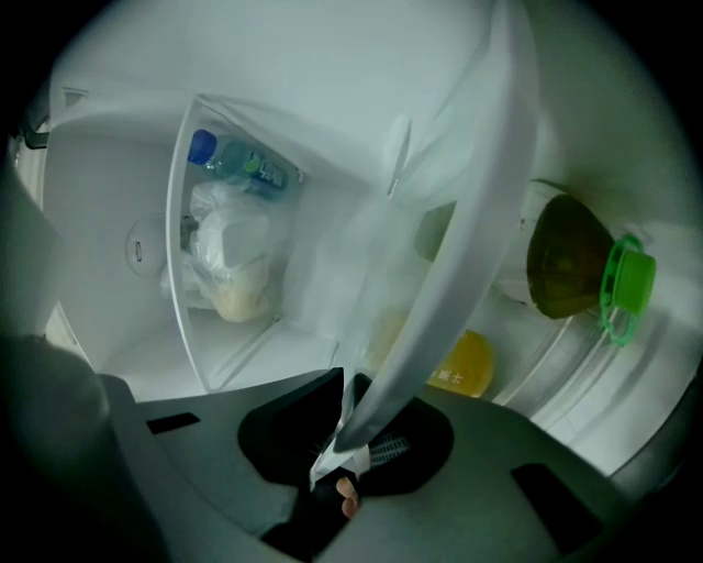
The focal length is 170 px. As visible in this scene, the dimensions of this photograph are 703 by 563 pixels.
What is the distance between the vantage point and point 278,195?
28.0 cm

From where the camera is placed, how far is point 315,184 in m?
0.34

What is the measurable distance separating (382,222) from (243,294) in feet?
1.03

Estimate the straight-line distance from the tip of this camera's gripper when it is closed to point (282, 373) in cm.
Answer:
28.2

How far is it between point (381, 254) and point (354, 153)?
21.9 cm

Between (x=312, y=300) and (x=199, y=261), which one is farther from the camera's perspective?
(x=312, y=300)

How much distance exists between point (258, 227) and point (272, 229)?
5.1 cm

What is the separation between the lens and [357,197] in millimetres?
333

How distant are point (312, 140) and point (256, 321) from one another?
425 millimetres

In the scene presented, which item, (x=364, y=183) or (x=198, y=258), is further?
(x=364, y=183)

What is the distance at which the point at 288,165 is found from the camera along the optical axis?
26.1 cm

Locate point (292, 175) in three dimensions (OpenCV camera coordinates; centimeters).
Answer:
(-11.9, -22.4, 29.0)

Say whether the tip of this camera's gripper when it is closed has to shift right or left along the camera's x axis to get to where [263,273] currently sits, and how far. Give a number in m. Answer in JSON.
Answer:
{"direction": "left", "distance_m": 0.175}

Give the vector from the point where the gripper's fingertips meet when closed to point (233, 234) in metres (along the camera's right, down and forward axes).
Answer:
(-0.163, -0.128, 0.098)

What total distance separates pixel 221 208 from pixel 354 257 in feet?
0.90

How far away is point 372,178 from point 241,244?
0.798 ft

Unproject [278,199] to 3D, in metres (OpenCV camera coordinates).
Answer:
(-0.142, -0.169, 0.287)

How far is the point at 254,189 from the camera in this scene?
216mm

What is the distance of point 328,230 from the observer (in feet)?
1.21

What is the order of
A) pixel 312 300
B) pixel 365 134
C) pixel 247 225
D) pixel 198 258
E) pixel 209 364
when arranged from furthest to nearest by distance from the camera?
pixel 312 300 → pixel 209 364 → pixel 247 225 → pixel 198 258 → pixel 365 134

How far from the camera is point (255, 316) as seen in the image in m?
0.34

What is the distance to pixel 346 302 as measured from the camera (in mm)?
418

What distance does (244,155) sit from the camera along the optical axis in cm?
16.7

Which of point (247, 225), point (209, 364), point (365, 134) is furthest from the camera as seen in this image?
point (209, 364)

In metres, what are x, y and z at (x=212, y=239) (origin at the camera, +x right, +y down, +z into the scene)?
(-0.186, -0.064, 0.181)

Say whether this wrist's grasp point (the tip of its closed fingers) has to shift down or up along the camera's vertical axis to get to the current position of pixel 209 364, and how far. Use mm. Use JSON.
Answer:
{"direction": "down", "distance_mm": 106}

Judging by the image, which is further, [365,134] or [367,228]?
[367,228]
